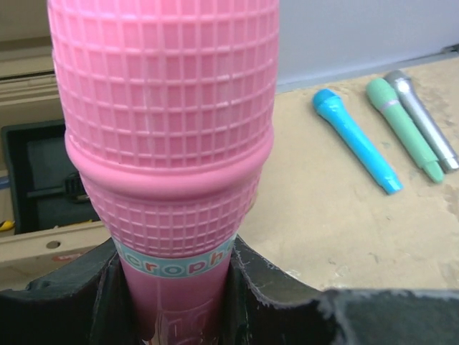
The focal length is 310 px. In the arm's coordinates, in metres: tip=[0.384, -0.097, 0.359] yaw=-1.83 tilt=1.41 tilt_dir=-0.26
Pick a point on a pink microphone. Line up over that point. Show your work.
Pink microphone: pixel (166, 129)
Where the gripper would land: (193, 321)
Error right in the image ≈ 0.002 m
Error up in the image ≈ -0.019 m, ignoring height (the point only appears above the landing spot because of the viewpoint)
Image right, in the arm's axes = (cos(yaw), sin(yaw)) = (cos(-1.83), sin(-1.83)) = (-0.256, -0.967)
Image up, in the arm's axes = (-sin(yaw), cos(yaw)) = (0.967, -0.256)
Move = error right × image right + error up × image up = 0.002 × (-0.256, -0.967) + (-0.019) × (0.967, -0.256) = (-0.019, 0.003) m
New position = tip + move = (0.384, -0.097) + (-0.019, 0.003) = (0.365, -0.094) m
Distance to move = √((-0.019)² + 0.003²) = 0.019 m
Lined up already (within 0.02 m)? 0.019 < 0.02, so yes
